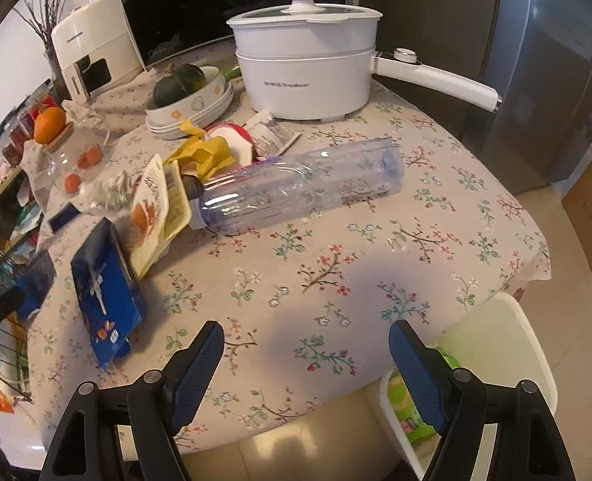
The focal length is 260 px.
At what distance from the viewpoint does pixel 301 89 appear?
1.028ft

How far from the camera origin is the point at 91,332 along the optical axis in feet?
0.606

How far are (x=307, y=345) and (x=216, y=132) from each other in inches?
12.01

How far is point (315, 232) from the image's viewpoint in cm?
26.3

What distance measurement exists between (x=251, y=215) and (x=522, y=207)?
0.363 metres

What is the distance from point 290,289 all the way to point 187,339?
111 mm

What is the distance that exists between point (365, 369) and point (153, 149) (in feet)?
1.540

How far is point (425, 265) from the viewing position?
22.9 centimetres

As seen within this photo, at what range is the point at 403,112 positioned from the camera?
0.382 metres

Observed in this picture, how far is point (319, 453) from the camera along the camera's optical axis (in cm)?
36.9

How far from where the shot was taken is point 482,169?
29.6 centimetres

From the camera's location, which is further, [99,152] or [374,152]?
[99,152]

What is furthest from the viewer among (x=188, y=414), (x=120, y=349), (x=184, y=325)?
(x=184, y=325)

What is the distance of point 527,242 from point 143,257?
44.7 centimetres

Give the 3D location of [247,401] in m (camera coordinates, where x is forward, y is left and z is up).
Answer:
(0.181, 0.042, -0.133)

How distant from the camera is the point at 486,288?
206mm

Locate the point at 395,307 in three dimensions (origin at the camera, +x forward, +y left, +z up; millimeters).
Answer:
(210, -88, -59)

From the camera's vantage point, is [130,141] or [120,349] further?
[130,141]

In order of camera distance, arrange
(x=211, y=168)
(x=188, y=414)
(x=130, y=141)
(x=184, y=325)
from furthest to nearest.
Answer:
(x=130, y=141), (x=211, y=168), (x=184, y=325), (x=188, y=414)

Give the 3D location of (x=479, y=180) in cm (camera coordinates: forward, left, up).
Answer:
(28.5, -25.3, 8.9)

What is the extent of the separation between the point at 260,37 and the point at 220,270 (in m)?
0.295

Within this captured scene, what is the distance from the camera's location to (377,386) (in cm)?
21.9

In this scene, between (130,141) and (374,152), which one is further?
(130,141)
